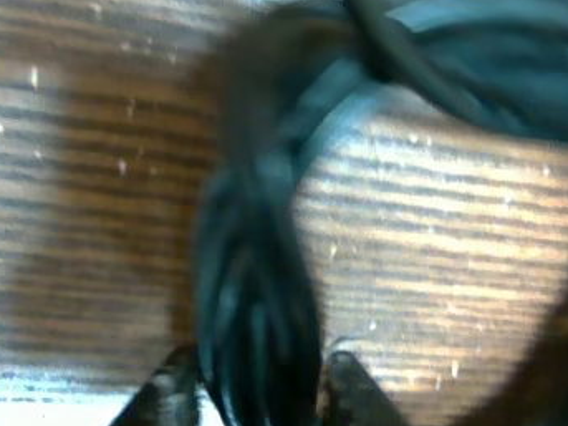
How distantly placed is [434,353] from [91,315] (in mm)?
68

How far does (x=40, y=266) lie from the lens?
92 mm

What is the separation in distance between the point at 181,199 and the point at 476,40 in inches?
2.33

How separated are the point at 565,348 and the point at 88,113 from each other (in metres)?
0.108

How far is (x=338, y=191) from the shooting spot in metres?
0.100

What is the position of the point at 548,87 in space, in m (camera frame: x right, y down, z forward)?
(0.048, -0.023, 0.098)

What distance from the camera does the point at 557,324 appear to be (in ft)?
0.383

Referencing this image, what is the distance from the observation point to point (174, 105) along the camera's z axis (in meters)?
0.090

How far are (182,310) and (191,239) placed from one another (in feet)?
0.045

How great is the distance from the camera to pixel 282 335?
0.102 meters

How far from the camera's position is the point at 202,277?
98 millimetres

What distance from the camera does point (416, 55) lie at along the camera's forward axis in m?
0.092

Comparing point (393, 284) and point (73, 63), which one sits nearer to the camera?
point (73, 63)

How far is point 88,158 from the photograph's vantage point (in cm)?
8.9

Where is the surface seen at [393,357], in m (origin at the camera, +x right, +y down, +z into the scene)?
(0.022, 0.029, 0.111)

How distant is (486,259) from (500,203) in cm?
1.2

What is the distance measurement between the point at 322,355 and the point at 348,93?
51 millimetres

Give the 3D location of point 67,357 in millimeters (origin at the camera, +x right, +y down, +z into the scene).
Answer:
(-39, 26, 97)

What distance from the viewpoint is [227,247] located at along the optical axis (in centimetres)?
9.7

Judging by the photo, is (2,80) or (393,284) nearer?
(2,80)
